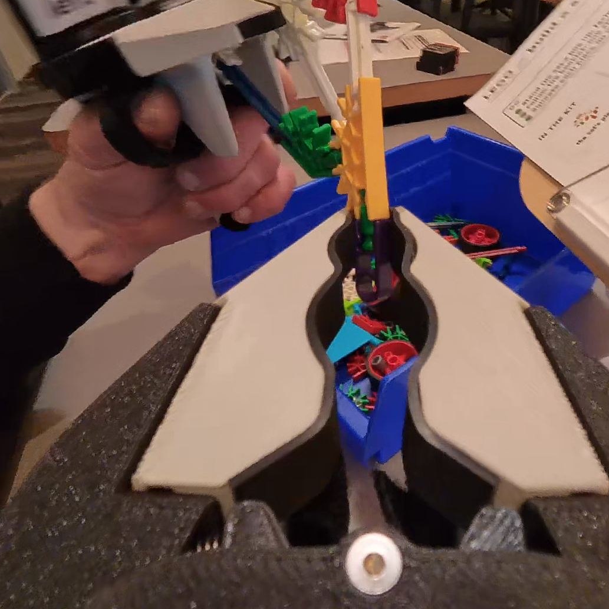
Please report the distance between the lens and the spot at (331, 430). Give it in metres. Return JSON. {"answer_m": 0.074}
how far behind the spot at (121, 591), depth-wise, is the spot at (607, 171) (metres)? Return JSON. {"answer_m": 0.162}
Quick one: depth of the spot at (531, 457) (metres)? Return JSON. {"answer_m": 0.065}
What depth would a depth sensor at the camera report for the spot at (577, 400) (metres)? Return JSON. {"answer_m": 0.071}
